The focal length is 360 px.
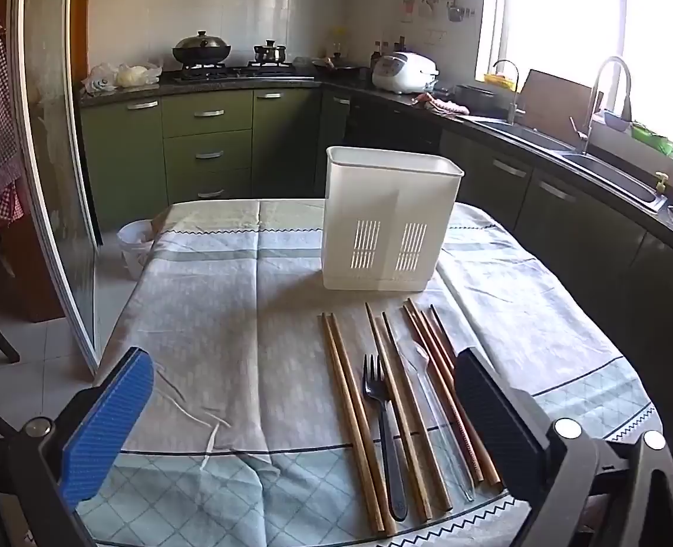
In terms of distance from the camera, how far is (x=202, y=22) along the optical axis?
5.549 feet

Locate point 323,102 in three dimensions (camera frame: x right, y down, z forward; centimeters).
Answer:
(-5.9, -93.2, 183.6)

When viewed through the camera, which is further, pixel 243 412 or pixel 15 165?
pixel 15 165

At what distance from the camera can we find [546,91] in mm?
1266

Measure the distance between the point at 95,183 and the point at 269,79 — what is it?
3.413ft

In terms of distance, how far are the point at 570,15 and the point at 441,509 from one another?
1.914m

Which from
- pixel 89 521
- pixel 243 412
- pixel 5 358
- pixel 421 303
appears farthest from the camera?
pixel 5 358

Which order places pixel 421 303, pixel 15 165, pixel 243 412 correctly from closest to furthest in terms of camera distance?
pixel 243 412 < pixel 421 303 < pixel 15 165

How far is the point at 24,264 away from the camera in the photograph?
39.21 inches

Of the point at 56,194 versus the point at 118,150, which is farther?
the point at 118,150

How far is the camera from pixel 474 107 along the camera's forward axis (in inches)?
58.77

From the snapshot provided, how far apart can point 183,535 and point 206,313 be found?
0.788 feet

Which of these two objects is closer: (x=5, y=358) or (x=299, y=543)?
(x=299, y=543)

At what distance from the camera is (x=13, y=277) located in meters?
1.298

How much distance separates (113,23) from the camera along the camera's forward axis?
1.412 m

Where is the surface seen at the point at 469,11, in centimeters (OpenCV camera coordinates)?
(74.0, -134.4, 144.5)

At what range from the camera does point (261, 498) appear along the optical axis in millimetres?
223

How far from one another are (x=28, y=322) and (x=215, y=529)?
5.051 feet

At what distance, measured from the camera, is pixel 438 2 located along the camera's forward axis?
1.565 m

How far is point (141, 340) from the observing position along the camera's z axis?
327 millimetres

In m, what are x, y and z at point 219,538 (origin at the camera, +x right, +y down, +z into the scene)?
(-0.074, 0.184, 0.191)

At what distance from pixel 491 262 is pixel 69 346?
141.5 cm

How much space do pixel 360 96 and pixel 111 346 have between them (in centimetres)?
156.8
